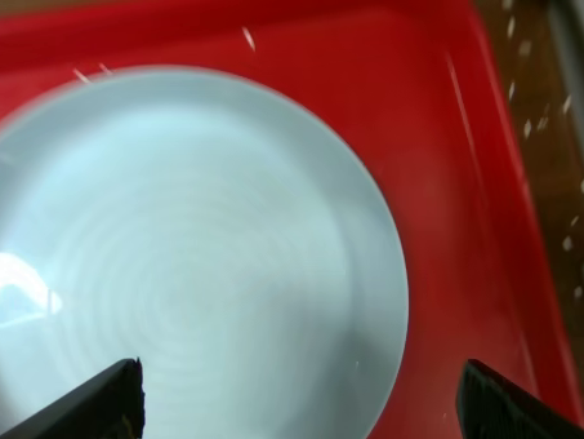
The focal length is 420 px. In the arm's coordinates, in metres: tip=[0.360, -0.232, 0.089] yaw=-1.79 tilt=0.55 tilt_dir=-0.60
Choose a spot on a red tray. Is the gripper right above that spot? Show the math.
Red tray: pixel (382, 62)
Going straight down, the gripper lands at: (255, 319)
Error right in the picture ≈ 0.060 m
Error up in the picture ≈ 0.124 m
Picture right, in the arm's axes = (cos(yaw), sin(yaw)) = (cos(-1.79), sin(-1.79)) = (-0.217, -0.976)
Picture up, in the arm's axes = (-sin(yaw), cos(yaw)) = (0.976, -0.217)
Move = error right × picture right + error up × picture up = 0.060 × (-0.217, -0.976) + 0.124 × (0.976, -0.217) = (0.108, -0.085) m
Target = tip + move = (0.360, -0.232) + (0.108, -0.085) = (0.468, -0.317) m
Length of the move = √(0.108² + (-0.085)²) = 0.137 m
Lined up (within 0.02 m)? 0.137 ≥ 0.02, so no
